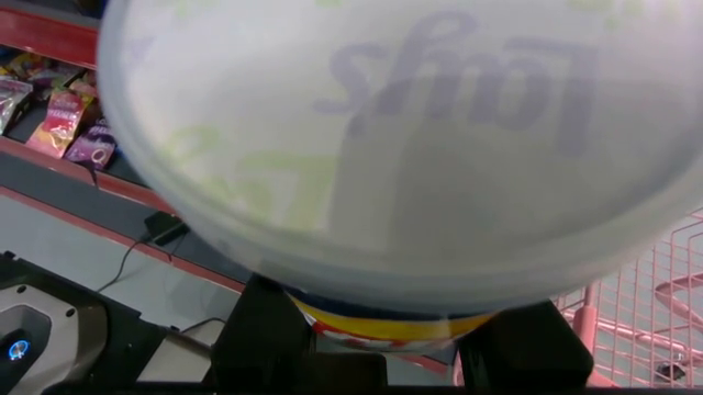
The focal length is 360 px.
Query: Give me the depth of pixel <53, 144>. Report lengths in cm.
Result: about 81.6 cm
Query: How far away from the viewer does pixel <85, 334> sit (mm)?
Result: about 319 mm
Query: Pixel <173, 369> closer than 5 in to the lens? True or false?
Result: false
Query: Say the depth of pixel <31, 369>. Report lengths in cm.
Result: about 30.0 cm
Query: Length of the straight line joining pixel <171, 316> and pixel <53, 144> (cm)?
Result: about 59.5 cm
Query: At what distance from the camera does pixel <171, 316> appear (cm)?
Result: about 112.3 cm
